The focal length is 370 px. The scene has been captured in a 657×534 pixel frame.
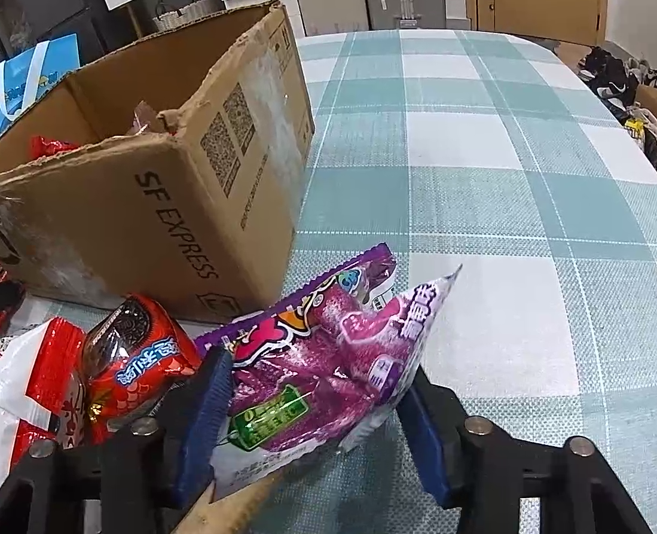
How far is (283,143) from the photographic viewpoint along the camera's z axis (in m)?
0.192

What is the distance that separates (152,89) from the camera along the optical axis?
0.249m

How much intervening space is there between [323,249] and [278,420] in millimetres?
129

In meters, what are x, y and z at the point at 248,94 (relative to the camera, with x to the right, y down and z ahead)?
(-0.033, -0.073, 0.140)

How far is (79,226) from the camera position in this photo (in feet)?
0.425

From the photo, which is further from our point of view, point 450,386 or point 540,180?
point 540,180

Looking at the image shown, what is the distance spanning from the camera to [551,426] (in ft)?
0.413

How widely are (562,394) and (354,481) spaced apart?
0.323 ft

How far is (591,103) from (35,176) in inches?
17.91

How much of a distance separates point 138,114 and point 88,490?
0.249 metres

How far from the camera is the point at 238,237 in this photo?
0.133m

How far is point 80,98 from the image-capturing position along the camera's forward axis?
0.251 metres

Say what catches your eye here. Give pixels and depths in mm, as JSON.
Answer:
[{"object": "beige biscuit pack", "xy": [228, 522], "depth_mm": 109}, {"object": "purple snack bag", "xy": [329, 330], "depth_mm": 104}, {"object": "red cookie packet", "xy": [138, 360], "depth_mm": 140}, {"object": "box", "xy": [150, 223], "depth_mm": 121}]

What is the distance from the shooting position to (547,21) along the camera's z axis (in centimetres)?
171.4

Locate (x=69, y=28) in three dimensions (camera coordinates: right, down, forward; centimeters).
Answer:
(-173.6, -163.6, 162.7)

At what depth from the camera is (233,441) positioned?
0.088 metres

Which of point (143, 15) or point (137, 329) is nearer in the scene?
point (137, 329)

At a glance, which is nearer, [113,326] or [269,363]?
[269,363]
